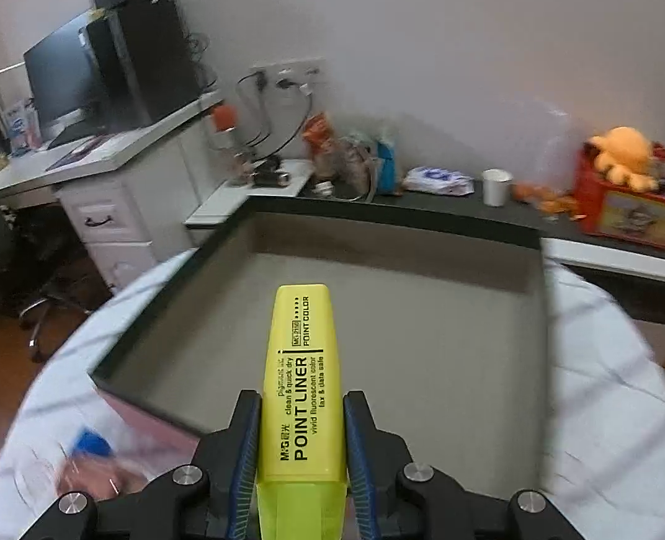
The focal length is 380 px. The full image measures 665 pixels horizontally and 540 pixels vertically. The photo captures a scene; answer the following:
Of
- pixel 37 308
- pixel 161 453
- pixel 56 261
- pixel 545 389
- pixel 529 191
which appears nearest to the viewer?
pixel 545 389

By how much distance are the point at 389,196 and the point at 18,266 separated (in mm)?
1301

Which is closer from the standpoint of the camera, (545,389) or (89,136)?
(545,389)

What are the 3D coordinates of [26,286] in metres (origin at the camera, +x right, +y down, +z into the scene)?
(-1.156, 0.033, 1.113)

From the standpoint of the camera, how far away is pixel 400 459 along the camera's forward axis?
8.0cm

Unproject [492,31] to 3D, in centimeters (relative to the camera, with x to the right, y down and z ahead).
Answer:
(44.5, -65.5, 82.9)

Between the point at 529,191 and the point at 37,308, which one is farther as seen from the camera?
the point at 37,308

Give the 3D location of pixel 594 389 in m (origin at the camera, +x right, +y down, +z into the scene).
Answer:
(0.194, 0.080, 0.221)

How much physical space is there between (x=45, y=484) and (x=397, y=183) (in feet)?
3.463

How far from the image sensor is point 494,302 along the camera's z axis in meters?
0.299

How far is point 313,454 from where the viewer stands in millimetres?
96

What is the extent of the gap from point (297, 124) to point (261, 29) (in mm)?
343

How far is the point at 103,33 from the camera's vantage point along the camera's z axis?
0.749m

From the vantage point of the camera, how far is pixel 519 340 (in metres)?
0.265

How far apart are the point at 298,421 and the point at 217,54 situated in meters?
1.304

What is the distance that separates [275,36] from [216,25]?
0.700 feet

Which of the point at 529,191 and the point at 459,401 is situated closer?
the point at 459,401

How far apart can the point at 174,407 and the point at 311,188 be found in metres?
0.969

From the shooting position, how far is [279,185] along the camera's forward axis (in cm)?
112.2

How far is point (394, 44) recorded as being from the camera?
0.943m

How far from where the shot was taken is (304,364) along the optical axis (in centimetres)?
12.0

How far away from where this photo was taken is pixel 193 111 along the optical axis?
3.444 feet

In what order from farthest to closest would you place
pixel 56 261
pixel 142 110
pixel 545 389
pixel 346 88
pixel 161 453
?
pixel 56 261 → pixel 346 88 → pixel 142 110 → pixel 161 453 → pixel 545 389
